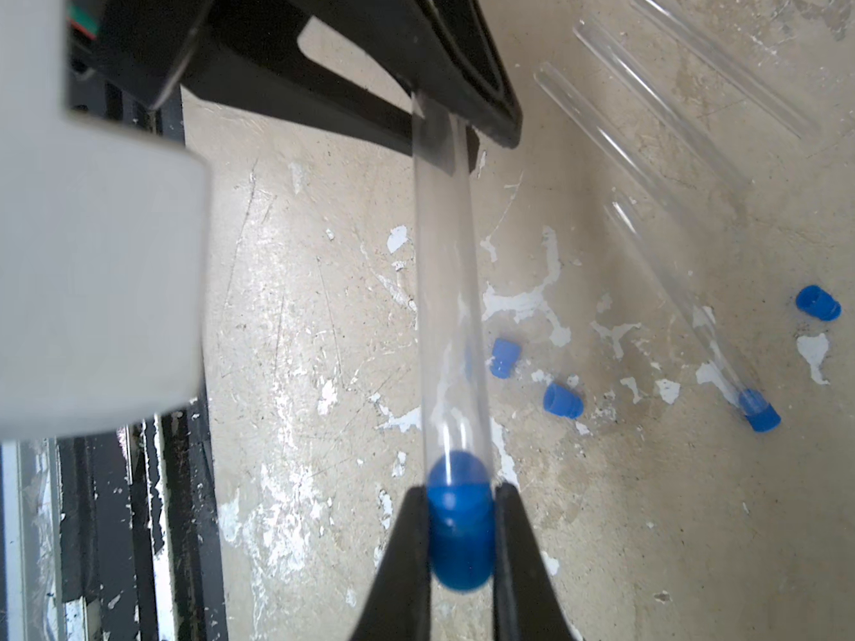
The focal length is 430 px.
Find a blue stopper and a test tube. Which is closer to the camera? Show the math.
Blue stopper: at (459, 481), depth ≈ 8.5 cm
Test tube: at (729, 371), depth ≈ 26.9 cm
Comparison: 8.5 < 26.9
Closer to the camera: blue stopper
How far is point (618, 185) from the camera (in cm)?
28.5
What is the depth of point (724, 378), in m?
0.269
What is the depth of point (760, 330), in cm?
27.6
